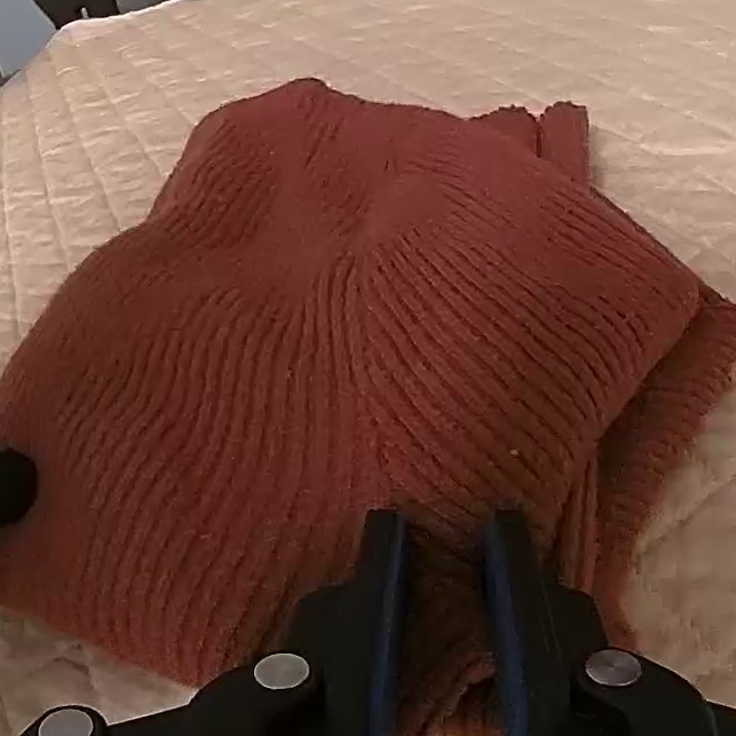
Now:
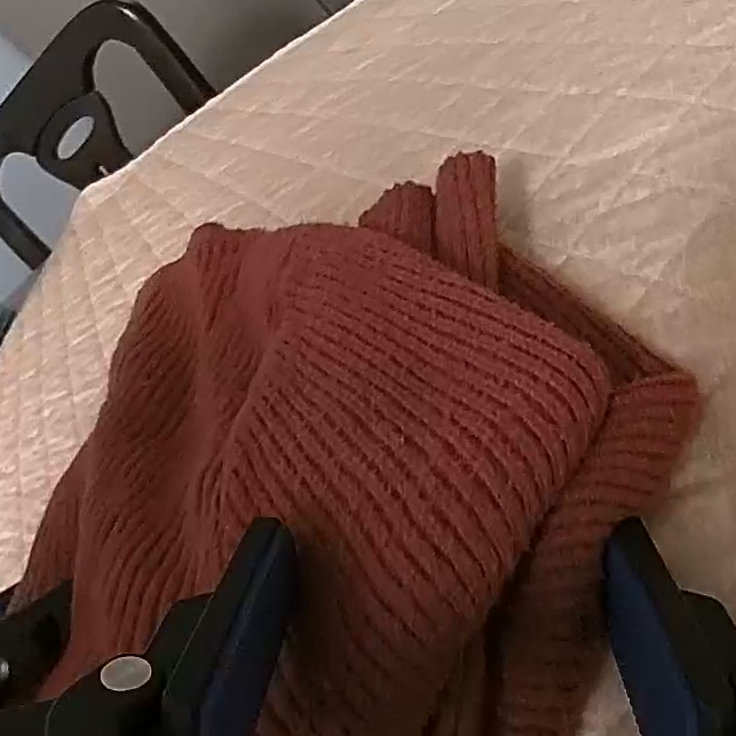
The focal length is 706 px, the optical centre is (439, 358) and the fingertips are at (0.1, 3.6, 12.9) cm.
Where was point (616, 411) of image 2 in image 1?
[703, 319]
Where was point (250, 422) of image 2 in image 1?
[392, 236]
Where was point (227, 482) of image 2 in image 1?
[368, 276]
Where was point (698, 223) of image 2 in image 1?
out of view
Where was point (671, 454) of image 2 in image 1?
[733, 359]
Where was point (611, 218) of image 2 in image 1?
[675, 195]
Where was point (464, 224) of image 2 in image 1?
[573, 155]
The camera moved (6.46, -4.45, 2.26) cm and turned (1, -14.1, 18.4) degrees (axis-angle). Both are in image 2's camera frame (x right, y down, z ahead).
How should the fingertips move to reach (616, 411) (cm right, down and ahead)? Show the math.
Same point in image 1: (703, 319)
Lens distortion: small
Corrected for the turn = (703, 319) rotated by (-1, 14.1, -18.4) degrees = (893, 205)
Disparity in x = 893 - 616 = 277 px
Pixels from centre = 893 - 439 = 454 px
Depth = (focal length · move right - pixels from centre · move ahead) / disparity = (706 · 6.46 - 454 · 2.26) / 277 = (4560.76 - 1026.04) / 277 = 3534.72 / 277 = 12.8 cm
Right of the camera = (x - centre x) · depth / focal length = (616 - 439) · 12.8 / 706 = 3.2 cm
Down from the camera = (y - centre y) · depth / focal length = (411 - 358) · 12.8 / 706 = 1.0 cm
Offset = (right, down, depth) - fingertips = (3.2, 1.0, 12.8) - (0.1, 3.6, 12.9) = (3.1, -2.6, -0.1) cm
Would the fingertips close on that exact spot? no
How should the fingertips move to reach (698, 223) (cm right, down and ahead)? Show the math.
Same point in image 1: out of view, so can't triangulate
Estimated depth ≈ 15.7 cm
Right of the camera ≈ 6.1 cm
Down from the camera ≈ -3.2 cm
Offset = (right, down, depth) - fingertips = (6.1, -3.2, 15.7) - (0.1, 3.6, 12.9) = (6.0, -6.8, 2.8) cm
Would the fingertips close on that exact spot? no
